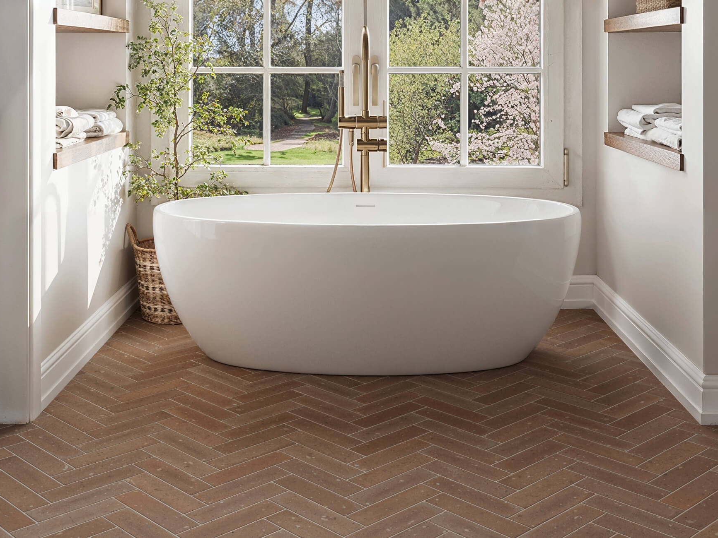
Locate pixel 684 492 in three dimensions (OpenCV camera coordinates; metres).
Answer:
(0.80, 0.55, 2.01)

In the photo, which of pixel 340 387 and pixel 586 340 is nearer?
pixel 340 387

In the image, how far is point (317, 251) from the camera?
8.71ft

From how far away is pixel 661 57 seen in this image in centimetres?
351

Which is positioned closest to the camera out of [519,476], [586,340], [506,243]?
[519,476]

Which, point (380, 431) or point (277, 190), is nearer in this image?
point (380, 431)

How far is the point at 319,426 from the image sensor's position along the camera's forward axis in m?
2.43

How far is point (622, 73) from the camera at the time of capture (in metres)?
3.52

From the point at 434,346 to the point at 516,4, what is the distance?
191 centimetres

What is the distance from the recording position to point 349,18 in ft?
12.5

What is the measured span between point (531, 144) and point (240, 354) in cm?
187

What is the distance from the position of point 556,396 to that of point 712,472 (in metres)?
0.64

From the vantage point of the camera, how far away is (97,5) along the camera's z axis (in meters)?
3.41

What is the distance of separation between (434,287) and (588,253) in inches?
60.1

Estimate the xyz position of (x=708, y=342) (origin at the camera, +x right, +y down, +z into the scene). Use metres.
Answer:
(1.06, 0.23, 2.48)

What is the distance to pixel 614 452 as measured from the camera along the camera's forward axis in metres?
2.24

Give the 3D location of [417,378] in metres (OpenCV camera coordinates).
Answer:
(0.20, 0.39, 2.86)

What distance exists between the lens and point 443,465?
7.10 feet

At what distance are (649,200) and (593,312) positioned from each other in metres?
0.92

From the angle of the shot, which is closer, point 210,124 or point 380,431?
point 380,431

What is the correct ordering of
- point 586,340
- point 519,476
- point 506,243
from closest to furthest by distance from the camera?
point 519,476 < point 506,243 < point 586,340

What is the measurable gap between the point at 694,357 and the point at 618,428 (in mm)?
378

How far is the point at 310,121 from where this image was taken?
155 inches
